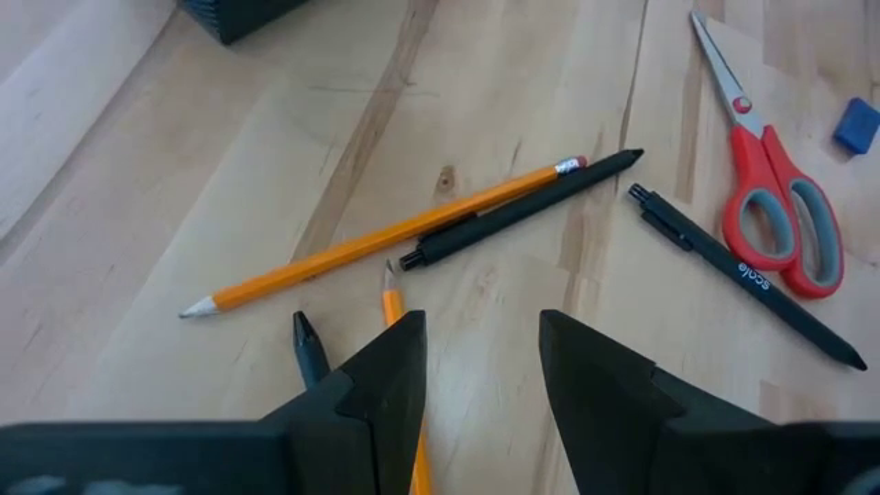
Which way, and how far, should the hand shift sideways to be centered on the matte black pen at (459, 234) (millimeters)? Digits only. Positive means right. -4
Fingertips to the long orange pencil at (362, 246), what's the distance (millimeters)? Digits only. 84
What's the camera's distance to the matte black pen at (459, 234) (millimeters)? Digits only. 188
